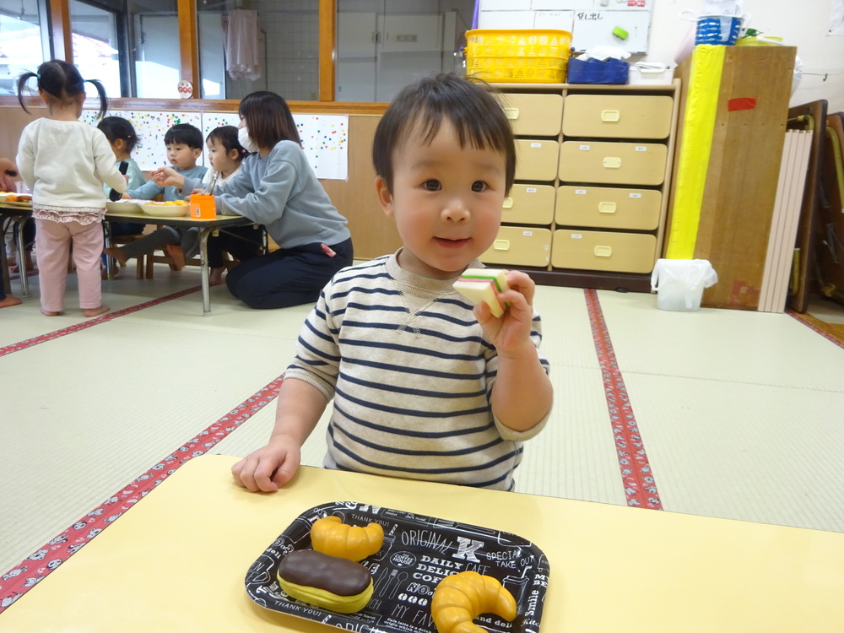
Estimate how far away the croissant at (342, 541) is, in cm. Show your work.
Edges: (310, 532), (382, 544)
Real span ≈ 5.1 cm
Span in the image = √((382 - 310)² + (544 - 532)²) = 73 px
Focal length ≈ 600 px
Distance = focal length · real span / span in the image = 600 · 5.1 / 73 = 41.9 cm
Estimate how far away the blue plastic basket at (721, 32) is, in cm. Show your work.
Edges: (695, 30), (740, 31)
Real span ≈ 21.3 cm
Span in the image = √((740 - 695)² + (31 - 30)²) = 45 px
Distance = focal length · real span / span in the image = 600 · 21.3 / 45 = 284.0 cm
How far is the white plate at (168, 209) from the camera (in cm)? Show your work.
Edges: (142, 209), (189, 208)
Real span ≈ 19.9 cm
Span in the image = √((189 - 142)² + (209 - 208)²) = 47 px
Distance = focal length · real span / span in the image = 600 · 19.9 / 47 = 254.0 cm
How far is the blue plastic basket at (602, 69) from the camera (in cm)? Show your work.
Edges: (567, 71), (629, 71)
Real span ≈ 33.2 cm
Span in the image = 629 - 567 = 62 px
Distance = focal length · real span / span in the image = 600 · 33.2 / 62 = 321.3 cm
